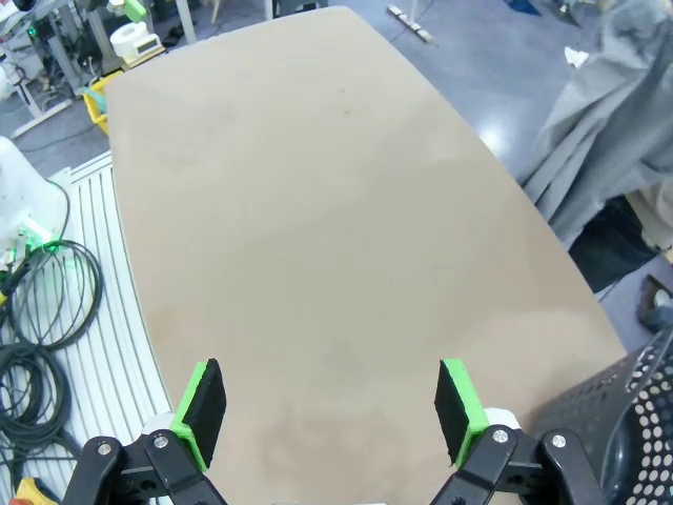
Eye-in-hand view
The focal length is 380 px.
pixel 402,174 distance to camera: 22.1 inches.
range pixel 519,82 to pixel 510,209: 77.7 inches.
viewer distance to pixel 54,28: 53.3 inches.
measured depth of pixel 426,24: 85.6 inches.
real distance pixel 287,446 to pixel 222,304: 7.6 inches.
